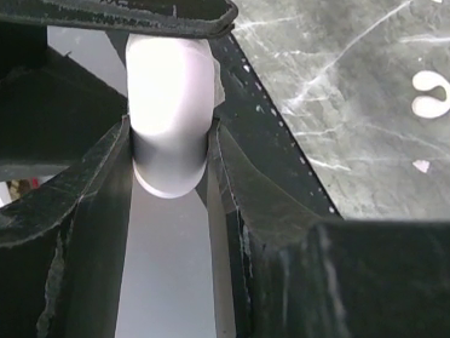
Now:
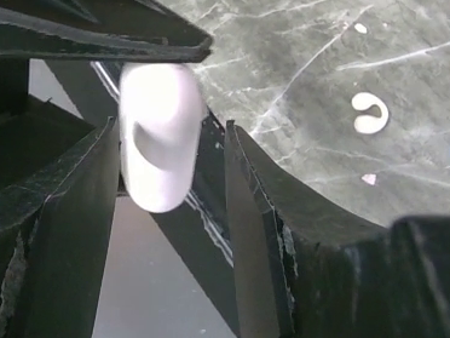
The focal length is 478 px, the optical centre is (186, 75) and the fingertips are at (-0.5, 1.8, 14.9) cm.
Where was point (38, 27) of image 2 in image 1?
out of view
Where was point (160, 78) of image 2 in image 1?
[167, 60]
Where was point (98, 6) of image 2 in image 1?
out of view
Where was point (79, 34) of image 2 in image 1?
out of view
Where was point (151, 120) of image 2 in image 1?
[154, 107]
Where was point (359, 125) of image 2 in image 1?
[418, 107]
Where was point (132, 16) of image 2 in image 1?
out of view
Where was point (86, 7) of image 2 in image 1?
out of view
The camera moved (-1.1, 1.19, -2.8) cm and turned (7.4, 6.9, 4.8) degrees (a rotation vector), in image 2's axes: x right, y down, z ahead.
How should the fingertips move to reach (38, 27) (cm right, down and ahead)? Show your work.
In image 1: out of view, so can't triangulate
Estimated depth: about 13.5 cm
Right of the camera = (x - centre x) * depth / focal length = (38 - 186) * 13.5 / 478 = -4.2 cm
Down from the camera = (y - centre y) * depth / focal length = (27 - 75) * 13.5 / 478 = -1.4 cm
From the fingertips = (right, down, depth) - fingertips = (-4.2, -1.4, 13.5) - (-0.5, 1.8, 14.9) = (-3.7, -3.2, -1.4) cm
Would the fingertips close on that exact spot? no
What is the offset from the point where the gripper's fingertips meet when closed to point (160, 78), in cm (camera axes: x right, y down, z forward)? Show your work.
In image 1: (167, 60)
Lens distortion: small
With the camera's turn undone = (167, 60) rotated by (-7.4, -6.9, -4.8) degrees = (110, 126)
Disparity in x = 110 - 160 = -50 px
Pixels from centre = 110 - 186 = -76 px
Depth = (focal length * move right - pixels from centre * move ahead) / disparity = (478 * (-1.1) - (-76) * (-2.8)) / (-50) = (-525.8 - 212.8) / (-50) = -738.6 / (-50) = 14.8 cm
Right of the camera = (x - centre x) * depth / focal length = (160 - 186) * 14.8 / 478 = -0.8 cm
Down from the camera = (y - centre y) * depth / focal length = (78 - 75) * 14.8 / 478 = 0.1 cm
From the fingertips = (right, down, depth) - fingertips = (-0.8, 0.1, 14.8) - (-0.5, 1.8, 14.9) = (-0.3, -1.7, -0.1) cm
Would the fingertips close on that exact spot? maybe
